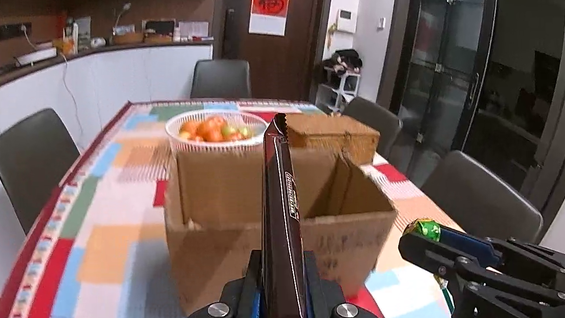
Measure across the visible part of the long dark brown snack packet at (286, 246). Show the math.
Real size: about 1.4 cm
Edges: (262, 247), (301, 246)
Size in the image = sqrt((301 - 262)^2 + (247 - 246)^2) = 39 px
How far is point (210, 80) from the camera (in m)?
1.602
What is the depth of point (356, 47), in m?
2.174
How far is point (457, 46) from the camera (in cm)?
122.7
